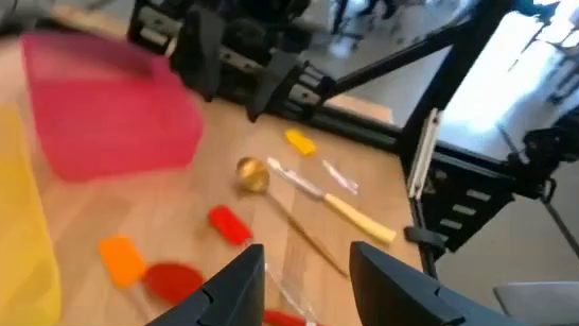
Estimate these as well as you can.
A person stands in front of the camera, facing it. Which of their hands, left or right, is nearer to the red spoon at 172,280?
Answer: right
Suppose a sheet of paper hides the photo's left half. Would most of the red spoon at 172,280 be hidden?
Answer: yes
